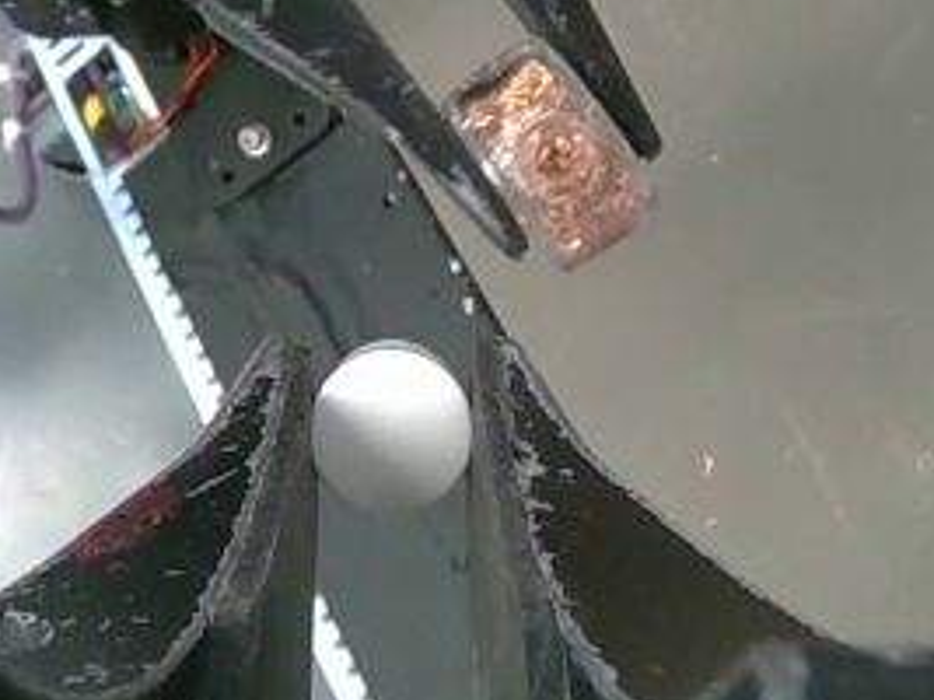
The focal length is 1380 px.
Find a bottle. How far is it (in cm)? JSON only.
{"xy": [550, 155], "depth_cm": 20.9}
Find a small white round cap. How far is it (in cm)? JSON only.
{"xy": [393, 421], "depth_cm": 12.7}
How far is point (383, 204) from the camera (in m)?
0.551
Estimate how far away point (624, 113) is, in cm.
22.9
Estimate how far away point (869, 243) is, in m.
0.471
